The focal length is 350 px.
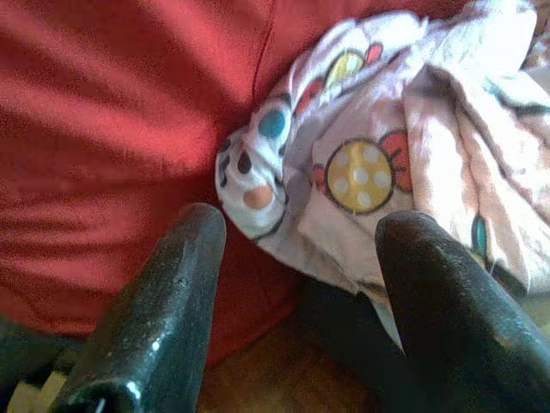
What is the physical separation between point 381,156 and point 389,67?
0.354 feet

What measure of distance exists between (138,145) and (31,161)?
0.221ft

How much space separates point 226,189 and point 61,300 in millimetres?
197

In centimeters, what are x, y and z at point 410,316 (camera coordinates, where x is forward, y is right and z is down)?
(8.3, 3.3, 2.7)

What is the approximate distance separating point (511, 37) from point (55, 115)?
474 millimetres

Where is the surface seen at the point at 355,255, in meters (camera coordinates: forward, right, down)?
(0.324, 0.076, 0.046)

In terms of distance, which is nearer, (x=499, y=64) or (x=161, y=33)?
(x=161, y=33)

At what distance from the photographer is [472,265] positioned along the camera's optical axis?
0.228 ft

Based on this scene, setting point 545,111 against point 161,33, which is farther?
point 545,111

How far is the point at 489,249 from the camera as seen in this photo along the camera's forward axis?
264mm

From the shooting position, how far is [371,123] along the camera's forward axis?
0.323 meters

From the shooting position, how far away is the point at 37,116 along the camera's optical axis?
7.45 inches

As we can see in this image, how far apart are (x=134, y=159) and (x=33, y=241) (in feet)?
0.339

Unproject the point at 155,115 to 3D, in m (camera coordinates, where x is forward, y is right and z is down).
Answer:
(0.251, -0.086, -0.066)

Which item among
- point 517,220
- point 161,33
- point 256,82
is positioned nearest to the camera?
point 161,33

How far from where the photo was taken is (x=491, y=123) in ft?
0.968

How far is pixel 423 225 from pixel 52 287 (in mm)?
341

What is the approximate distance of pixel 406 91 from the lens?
0.323 metres

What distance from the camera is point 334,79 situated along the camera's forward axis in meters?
0.345

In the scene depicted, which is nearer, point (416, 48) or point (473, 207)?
point (473, 207)

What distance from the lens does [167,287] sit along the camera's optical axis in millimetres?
63

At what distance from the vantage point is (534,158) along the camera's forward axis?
294 mm

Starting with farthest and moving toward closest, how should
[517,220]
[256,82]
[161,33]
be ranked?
[256,82] → [517,220] → [161,33]
